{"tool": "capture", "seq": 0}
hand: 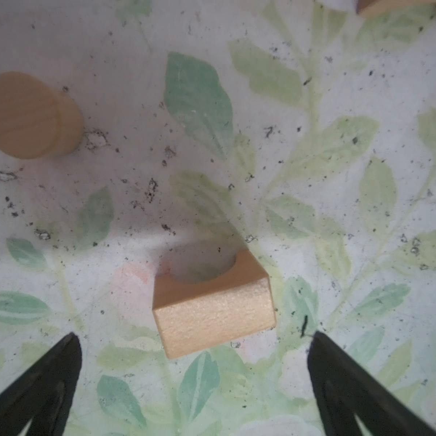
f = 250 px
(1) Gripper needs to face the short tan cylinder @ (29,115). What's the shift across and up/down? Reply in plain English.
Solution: The in-plane displacement between the gripper axis and the short tan cylinder @ (29,115) amounts to 6.1 cm left and 7.6 cm up.
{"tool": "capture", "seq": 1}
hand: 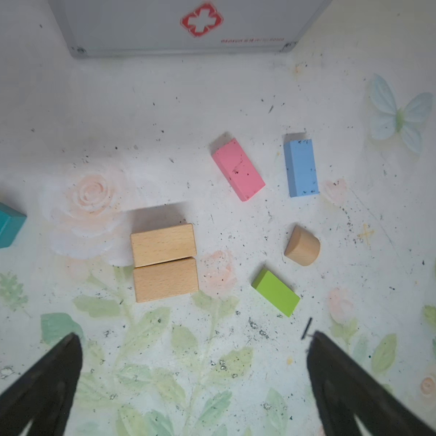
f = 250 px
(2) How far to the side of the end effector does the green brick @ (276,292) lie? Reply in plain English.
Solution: Centering the tool tip on the green brick @ (276,292) calls for a sideways translation of 9.0 cm right.
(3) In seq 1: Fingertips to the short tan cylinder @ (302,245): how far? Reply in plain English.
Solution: The separation between the fingertips and the short tan cylinder @ (302,245) measures 21.4 cm.
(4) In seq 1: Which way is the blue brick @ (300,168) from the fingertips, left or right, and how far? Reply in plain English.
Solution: The horizontal offset in the image from the tool tip to the blue brick @ (300,168) is 12.2 cm right.
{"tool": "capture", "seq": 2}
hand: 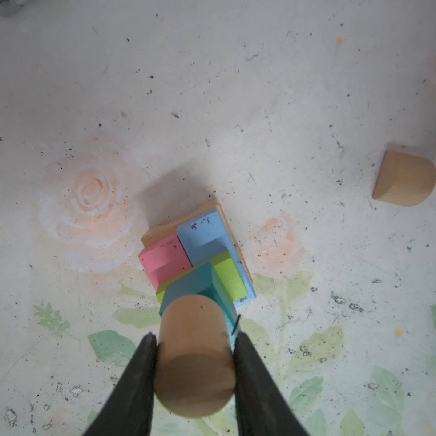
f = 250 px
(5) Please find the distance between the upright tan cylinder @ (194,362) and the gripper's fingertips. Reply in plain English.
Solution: The upright tan cylinder @ (194,362) lies roughly 1.3 cm from the fingertips.
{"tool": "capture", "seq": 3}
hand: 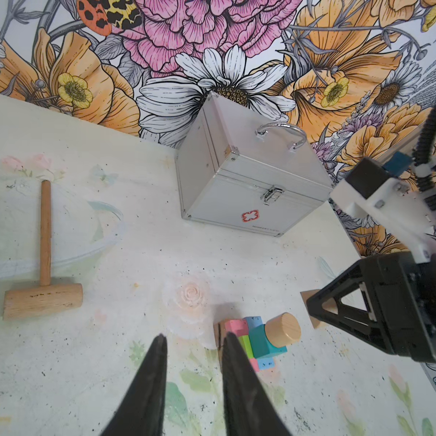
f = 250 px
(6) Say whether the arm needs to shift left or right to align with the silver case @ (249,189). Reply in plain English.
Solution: Measured against the claw, the silver case @ (249,189) lies right.
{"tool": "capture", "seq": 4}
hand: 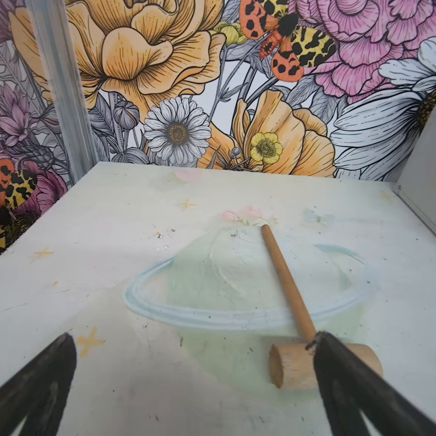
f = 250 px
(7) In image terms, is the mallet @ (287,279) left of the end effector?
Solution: no
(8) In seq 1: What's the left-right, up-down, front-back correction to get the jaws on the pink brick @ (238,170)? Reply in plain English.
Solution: Reaching the pink brick @ (238,170) means the fingers travel 4.8 cm right, 0.5 cm up and 19.2 cm forward.
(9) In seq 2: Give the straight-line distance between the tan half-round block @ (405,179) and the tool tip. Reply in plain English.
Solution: The tan half-round block @ (405,179) sits 18.1 cm from the gripper's fingertips.
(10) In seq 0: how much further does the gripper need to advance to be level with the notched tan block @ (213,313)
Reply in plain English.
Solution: The gripper's remaining advance to be level with the notched tan block @ (213,313) is 2.5 cm.
